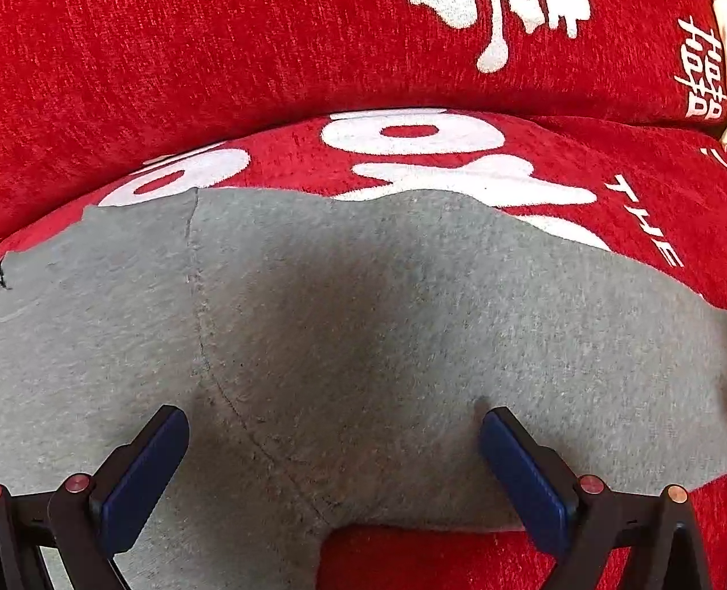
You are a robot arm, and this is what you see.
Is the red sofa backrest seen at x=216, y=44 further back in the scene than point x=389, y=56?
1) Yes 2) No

2

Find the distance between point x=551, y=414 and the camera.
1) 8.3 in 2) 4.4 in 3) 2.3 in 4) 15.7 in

2

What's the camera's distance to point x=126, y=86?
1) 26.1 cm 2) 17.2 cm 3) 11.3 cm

2

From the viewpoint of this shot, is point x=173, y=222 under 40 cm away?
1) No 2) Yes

2

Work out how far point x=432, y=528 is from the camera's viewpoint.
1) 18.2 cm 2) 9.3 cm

2

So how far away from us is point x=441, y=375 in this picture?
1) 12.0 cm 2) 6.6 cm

1

